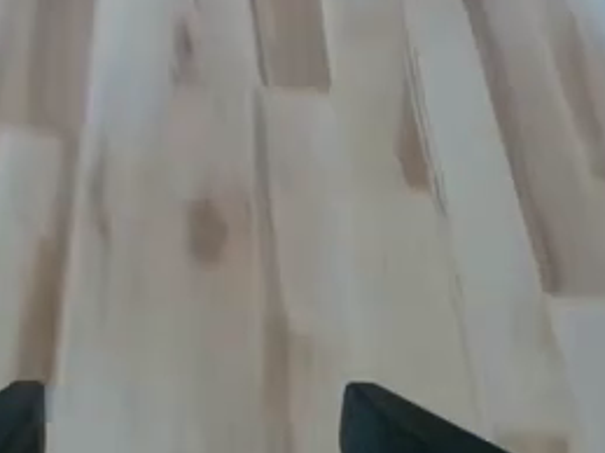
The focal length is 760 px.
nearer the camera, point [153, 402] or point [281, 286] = point [153, 402]
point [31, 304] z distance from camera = 0.314 m
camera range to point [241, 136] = 0.399 m
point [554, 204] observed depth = 0.418 m
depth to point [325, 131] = 0.414 m
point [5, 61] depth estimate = 0.395 m
